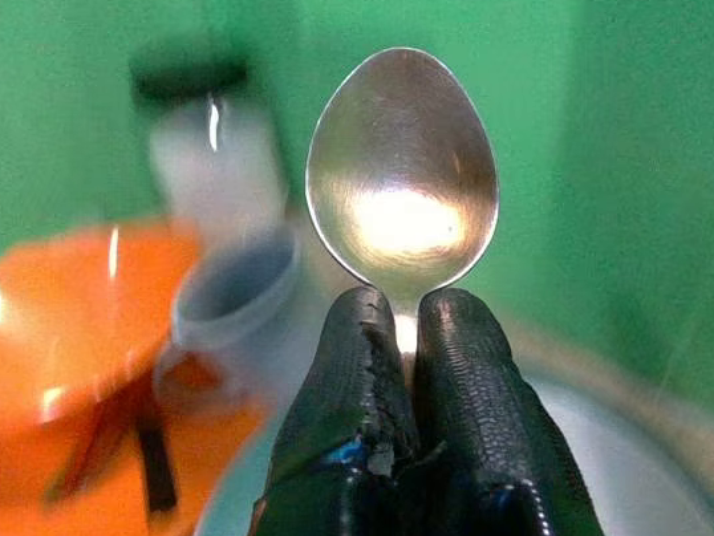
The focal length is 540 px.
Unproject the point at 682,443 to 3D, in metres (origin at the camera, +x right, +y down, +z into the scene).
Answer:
(0.151, 0.081, 0.245)

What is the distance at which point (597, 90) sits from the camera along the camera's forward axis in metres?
0.209

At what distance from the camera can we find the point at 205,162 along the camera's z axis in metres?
0.417

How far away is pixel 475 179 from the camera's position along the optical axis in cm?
11.7

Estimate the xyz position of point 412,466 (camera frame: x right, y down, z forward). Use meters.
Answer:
(0.006, 0.023, 0.062)

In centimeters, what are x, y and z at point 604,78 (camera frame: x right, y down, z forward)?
(9.5, -7.2, 20.4)

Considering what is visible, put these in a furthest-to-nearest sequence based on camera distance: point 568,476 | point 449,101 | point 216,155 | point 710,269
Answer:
1. point 216,155
2. point 710,269
3. point 449,101
4. point 568,476

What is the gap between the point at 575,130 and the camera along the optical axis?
0.224 metres

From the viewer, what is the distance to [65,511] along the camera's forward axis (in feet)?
0.934

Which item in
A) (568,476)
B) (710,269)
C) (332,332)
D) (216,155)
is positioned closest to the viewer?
(568,476)

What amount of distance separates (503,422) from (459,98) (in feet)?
0.252

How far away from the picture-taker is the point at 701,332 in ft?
0.727

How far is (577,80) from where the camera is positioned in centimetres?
21.3

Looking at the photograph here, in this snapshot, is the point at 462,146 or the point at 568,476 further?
the point at 462,146

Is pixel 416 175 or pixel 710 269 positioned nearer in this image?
pixel 416 175

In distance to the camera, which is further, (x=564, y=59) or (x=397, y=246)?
(x=564, y=59)

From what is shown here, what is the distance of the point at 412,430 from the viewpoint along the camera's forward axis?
0.065m

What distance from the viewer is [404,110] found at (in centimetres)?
11.7

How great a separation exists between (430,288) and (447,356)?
3.7cm

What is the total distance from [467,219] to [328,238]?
3.1 cm

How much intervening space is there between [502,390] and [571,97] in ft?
0.614

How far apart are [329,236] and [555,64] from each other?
0.155 metres

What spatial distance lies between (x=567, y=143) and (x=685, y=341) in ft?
0.325
